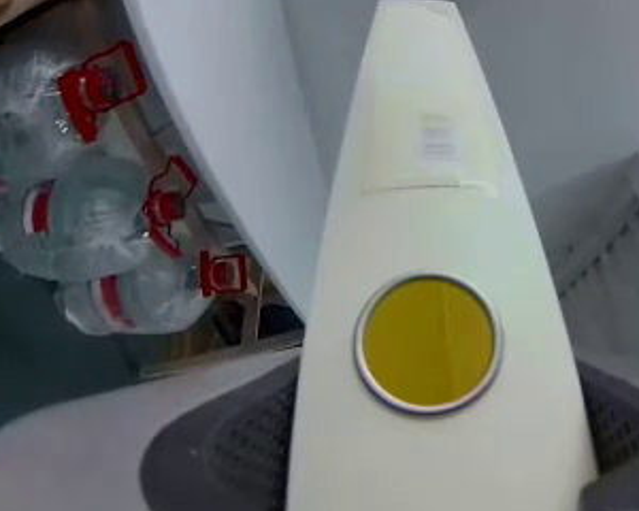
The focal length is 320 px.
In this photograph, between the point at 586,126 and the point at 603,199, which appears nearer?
the point at 586,126

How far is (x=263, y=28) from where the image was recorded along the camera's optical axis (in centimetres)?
57.5

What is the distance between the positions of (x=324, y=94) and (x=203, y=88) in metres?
0.702

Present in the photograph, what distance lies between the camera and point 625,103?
2.707ft

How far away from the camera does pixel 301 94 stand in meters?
0.893

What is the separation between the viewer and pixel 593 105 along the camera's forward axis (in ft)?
2.854

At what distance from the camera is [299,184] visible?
2.531 ft

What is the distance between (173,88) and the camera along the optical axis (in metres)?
0.307

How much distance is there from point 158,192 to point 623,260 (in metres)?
2.628

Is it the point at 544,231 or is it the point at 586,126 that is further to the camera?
the point at 544,231

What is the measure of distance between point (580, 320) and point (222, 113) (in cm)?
306.9

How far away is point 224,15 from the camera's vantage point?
0.408 meters

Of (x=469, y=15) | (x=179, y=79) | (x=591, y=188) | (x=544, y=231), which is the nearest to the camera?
(x=179, y=79)

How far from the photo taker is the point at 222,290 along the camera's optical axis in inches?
35.98

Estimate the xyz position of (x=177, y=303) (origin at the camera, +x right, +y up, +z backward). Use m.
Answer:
(-0.344, -0.119, -0.822)

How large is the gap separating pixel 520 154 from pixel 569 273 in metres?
1.704

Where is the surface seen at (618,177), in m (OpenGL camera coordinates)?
(1.655, 0.394, -1.244)
